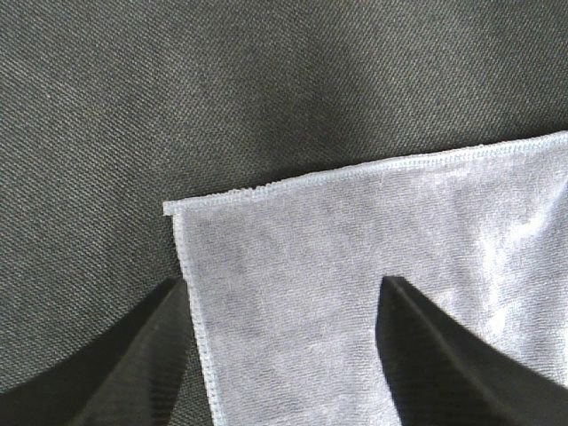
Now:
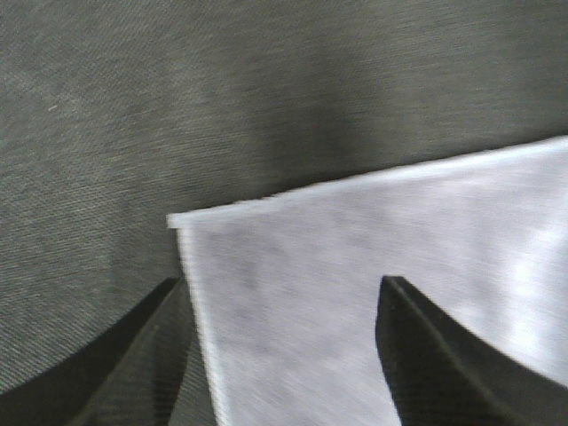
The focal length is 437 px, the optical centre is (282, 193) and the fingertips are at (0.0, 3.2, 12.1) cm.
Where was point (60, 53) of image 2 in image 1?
[60, 40]
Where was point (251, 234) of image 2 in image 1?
[242, 221]
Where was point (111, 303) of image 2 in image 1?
[104, 286]
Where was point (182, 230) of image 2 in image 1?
[176, 217]
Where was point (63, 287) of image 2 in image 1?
[57, 271]
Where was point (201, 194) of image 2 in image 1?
[194, 183]
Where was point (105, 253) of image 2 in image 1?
[99, 239]
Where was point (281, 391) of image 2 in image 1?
[269, 372]
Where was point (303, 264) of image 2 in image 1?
[290, 250]
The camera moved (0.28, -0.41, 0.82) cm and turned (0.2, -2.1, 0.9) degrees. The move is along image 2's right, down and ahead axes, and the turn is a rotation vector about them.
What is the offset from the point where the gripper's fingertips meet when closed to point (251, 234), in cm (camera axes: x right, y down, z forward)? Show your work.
Match in image 1: (242, 221)
Lens distortion: small
Corrected for the turn = (242, 221) rotated by (-0.2, 2.1, -0.9) degrees = (259, 223)
Disparity in y = 223 - 234 = -11 px
Pixels from centre = 223 - 193 = 30 px
Depth = (focal length * move down - pixels from centre * move ahead) / disparity = (437 * (-0.41) - 30 * 0.82) / (-11) = (-179.17 - 24.6) / (-11) = -203.77 / (-11) = 18.5 cm
Right of the camera = (x - centre x) * depth / focal length = (251 - 282) * 18.5 / 437 = -1.3 cm
Down from the camera = (y - centre y) * depth / focal length = (234 - 193) * 18.5 / 437 = 1.7 cm
Offset = (right, down, depth) - fingertips = (-1.3, 1.7, 18.5) - (0.0, 3.2, 12.1) = (-1.3, -1.5, 6.4) cm
Would the fingertips close on that exact spot? no
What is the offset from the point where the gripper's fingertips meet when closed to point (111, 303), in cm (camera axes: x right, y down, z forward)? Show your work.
Match in image 1: (104, 286)
Lens distortion: small
Corrected for the turn = (104, 286) rotated by (-0.2, 2.1, -0.9) degrees = (124, 289)
Disparity in y = 289 - 303 = -14 px
Pixels from centre = 289 - 193 = 96 px
Depth = (focal length * move down - pixels from centre * move ahead) / disparity = (437 * (-0.41) - 96 * 0.82) / (-14) = (-179.17 - 78.72) / (-14) = -257.89 / (-14) = 18.4 cm
Right of the camera = (x - centre x) * depth / focal length = (111 - 282) * 18.4 / 437 = -7.2 cm
Down from the camera = (y - centre y) * depth / focal length = (303 - 193) * 18.4 / 437 = 4.6 cm
Offset = (right, down, depth) - fingertips = (-7.2, 4.6, 18.4) - (0.0, 3.2, 12.1) = (-7.2, 1.4, 6.3) cm
Would the fingertips close on that exact spot? no
